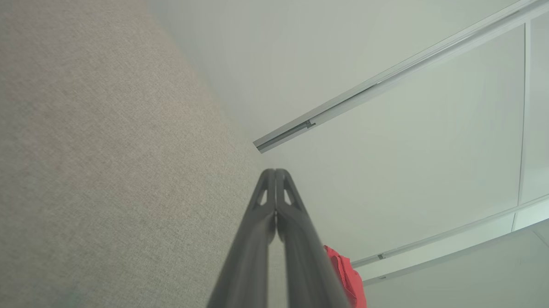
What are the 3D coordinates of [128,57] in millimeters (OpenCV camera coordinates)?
(-178, -118, 273)

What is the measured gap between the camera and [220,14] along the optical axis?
0.560 metres

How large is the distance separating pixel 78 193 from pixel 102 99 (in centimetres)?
9.8

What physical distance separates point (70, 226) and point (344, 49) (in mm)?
634

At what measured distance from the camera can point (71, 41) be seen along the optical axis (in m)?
0.213

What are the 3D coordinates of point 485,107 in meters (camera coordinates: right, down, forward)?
(0.657, -0.145, 0.669)

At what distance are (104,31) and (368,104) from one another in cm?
64.4

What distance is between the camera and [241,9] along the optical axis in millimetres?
550

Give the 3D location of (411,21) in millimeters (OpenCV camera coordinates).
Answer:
(339, -330, 546)

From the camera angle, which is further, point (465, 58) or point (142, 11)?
point (465, 58)

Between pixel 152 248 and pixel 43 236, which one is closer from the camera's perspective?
pixel 43 236

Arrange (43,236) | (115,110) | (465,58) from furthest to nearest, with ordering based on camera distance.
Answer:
(465,58), (115,110), (43,236)

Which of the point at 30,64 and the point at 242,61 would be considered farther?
the point at 242,61

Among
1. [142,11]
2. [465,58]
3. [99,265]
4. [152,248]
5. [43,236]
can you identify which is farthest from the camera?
[465,58]

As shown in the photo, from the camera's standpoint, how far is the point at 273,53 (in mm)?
597

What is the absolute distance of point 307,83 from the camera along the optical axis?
0.633 m

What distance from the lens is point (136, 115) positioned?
24.1 centimetres

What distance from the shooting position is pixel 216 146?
13.88 inches

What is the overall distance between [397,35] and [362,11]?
112mm

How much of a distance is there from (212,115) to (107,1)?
20.5 cm

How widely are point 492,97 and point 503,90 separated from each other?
3.7 cm

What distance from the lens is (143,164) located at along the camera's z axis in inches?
8.69

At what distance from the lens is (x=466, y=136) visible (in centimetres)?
71.5
